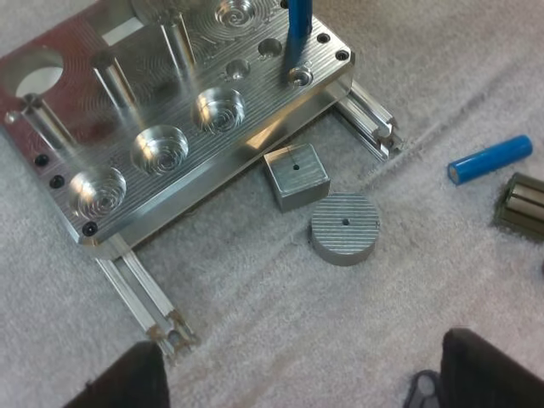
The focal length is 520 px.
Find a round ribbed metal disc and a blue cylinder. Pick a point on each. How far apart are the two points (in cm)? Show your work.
Round ribbed metal disc: pixel (344, 220), depth ≈ 37.6 cm
Blue cylinder: pixel (484, 161), depth ≈ 40.4 cm
Gap across the image ≈ 12.1 cm
Depth gap = 40.4 - 37.6 = 2.8 cm
Distance = √(gap across the image² + depth gap²) = √(12.1² + 2.8²) = 12.4 cm
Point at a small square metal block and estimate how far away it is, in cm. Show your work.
Location: (301, 182)
Opposite edges: (288, 147), (308, 203)
Span in the image = √((308 - 288)² + (203 - 147)²) = 59 px
Real span ≈ 4.6 cm
Depth = focal length × real span / span in the image = 520 × 4.6 / 59 = 40.5 cm
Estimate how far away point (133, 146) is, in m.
0.38
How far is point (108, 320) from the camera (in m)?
0.38
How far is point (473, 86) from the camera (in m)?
0.45
